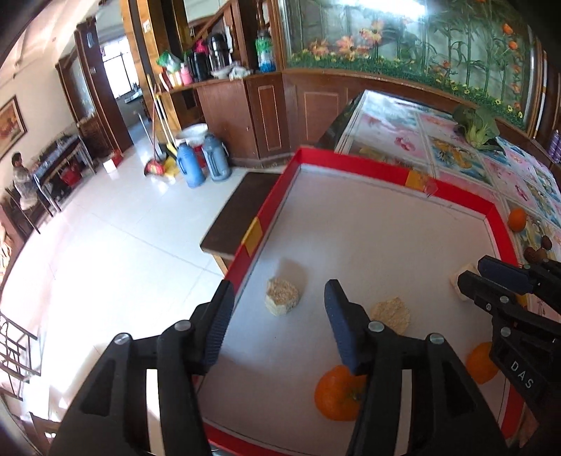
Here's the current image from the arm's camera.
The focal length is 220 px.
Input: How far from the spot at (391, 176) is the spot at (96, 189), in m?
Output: My estimate is 2.910 meters.
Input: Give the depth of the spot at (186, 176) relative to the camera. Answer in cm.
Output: Approximately 146.7 centimeters.
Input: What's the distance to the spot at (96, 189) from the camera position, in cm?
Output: Somewhere near 189.0 centimeters.
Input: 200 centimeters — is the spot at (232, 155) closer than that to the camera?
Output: yes
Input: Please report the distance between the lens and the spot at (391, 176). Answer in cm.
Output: 20.4 centimeters, roughly.
